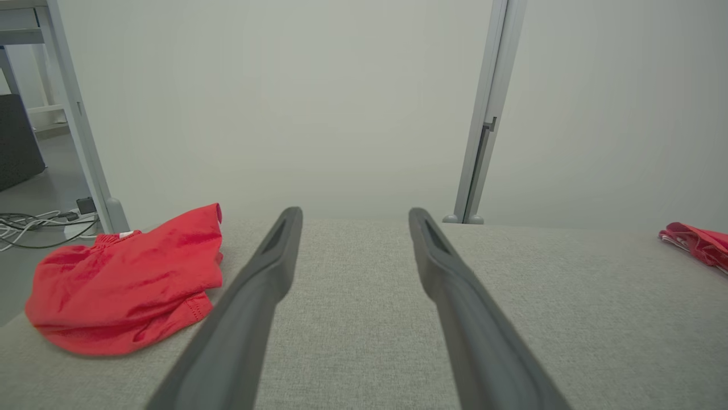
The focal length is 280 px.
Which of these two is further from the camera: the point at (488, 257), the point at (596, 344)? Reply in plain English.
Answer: The point at (488, 257) lies farther out.
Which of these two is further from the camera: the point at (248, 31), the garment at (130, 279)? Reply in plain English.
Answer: The point at (248, 31) lies farther out.
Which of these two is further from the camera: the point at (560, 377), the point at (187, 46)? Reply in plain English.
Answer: The point at (187, 46) lies farther out.
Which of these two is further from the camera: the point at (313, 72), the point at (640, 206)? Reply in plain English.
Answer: The point at (640, 206) lies farther out.
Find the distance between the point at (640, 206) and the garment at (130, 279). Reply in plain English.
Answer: Approximately 108.7 cm.
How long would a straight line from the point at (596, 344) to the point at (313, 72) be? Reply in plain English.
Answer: I get 65.5 cm.
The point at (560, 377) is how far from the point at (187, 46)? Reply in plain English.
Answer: It's about 83.9 cm.
